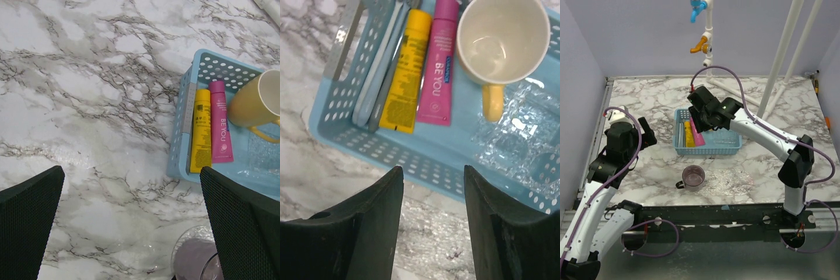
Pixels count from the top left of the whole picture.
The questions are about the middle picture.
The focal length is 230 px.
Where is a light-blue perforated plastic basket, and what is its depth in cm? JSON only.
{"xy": [341, 99], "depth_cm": 26.0}
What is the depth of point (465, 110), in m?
0.31
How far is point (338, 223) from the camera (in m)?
0.06
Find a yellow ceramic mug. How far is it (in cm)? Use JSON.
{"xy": [504, 41], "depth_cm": 27.0}
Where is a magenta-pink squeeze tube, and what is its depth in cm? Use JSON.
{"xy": [439, 70], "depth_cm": 27.8}
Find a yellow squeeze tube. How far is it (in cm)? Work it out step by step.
Pixel: (403, 76)
Opposite edges: (395, 129), (424, 12)
Apparent size = sqrt((424 - 395)**2 + (129 - 12)**2) = 121 px
True size ~ 14.8 cm
Depth = focal length * true size / apparent size = 230 * 14.8 / 121 = 28.1 cm
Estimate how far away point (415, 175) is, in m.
0.25
